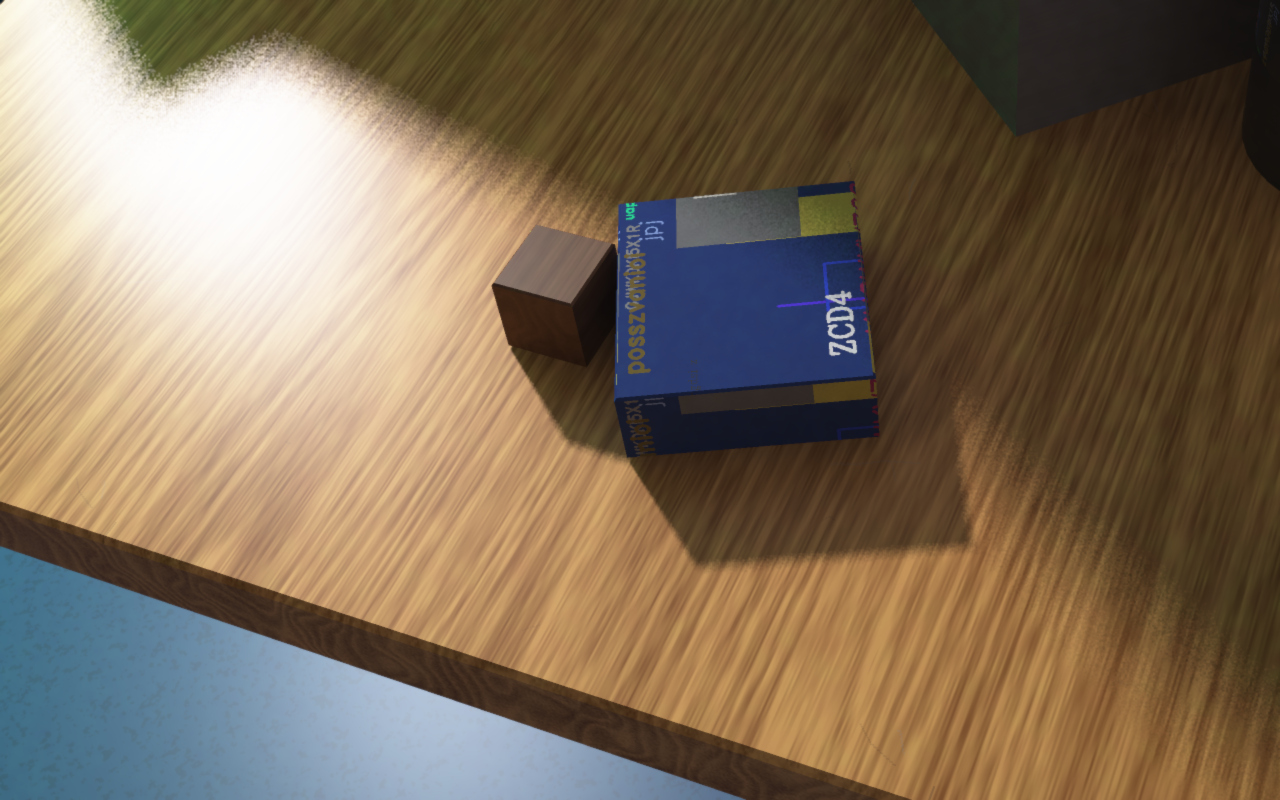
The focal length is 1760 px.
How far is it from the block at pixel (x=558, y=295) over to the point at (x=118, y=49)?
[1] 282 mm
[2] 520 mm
[1] 282 mm
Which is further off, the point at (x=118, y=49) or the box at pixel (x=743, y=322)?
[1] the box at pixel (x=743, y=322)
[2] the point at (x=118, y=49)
[2] the point at (x=118, y=49)
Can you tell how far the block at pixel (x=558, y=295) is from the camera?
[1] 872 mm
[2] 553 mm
[2] 553 mm
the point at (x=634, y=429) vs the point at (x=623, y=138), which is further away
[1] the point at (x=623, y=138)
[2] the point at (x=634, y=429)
[1] the point at (x=623, y=138)
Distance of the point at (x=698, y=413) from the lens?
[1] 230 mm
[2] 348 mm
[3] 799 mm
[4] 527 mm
[4] 527 mm
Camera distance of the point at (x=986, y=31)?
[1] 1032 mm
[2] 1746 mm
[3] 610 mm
[3] 610 mm
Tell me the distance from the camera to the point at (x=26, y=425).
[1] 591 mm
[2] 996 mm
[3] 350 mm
[1] 591 mm
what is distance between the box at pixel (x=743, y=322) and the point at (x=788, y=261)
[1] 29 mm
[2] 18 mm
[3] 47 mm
[1] 29 mm
